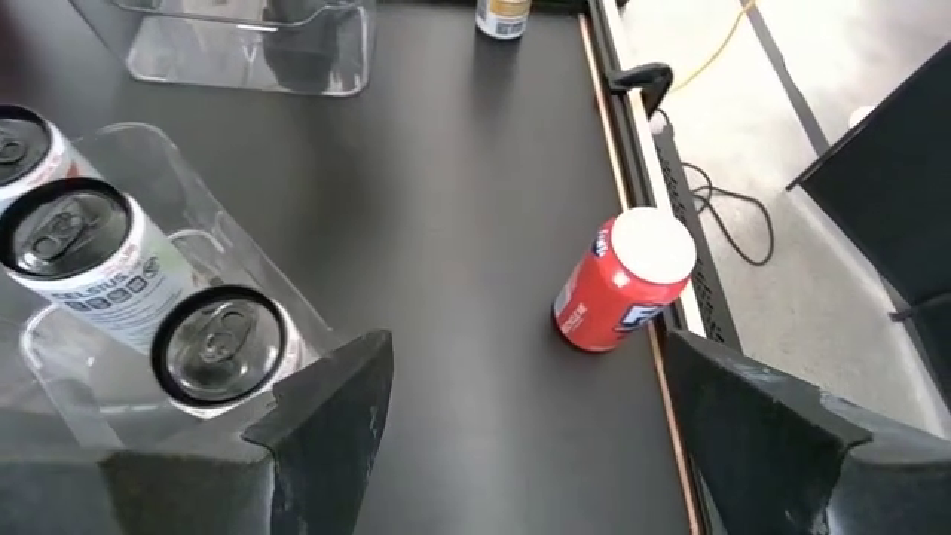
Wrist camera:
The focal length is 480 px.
If the silver can @ (229, 348) were pushed sideways until it fit snugly against the red can @ (632, 272), which way would it travel in the photo, left or right? Right.
Which direction should the silver can @ (229, 348) be nudged, left or right, to bring it sideways toward the red can @ (632, 272) in the picture? Right.
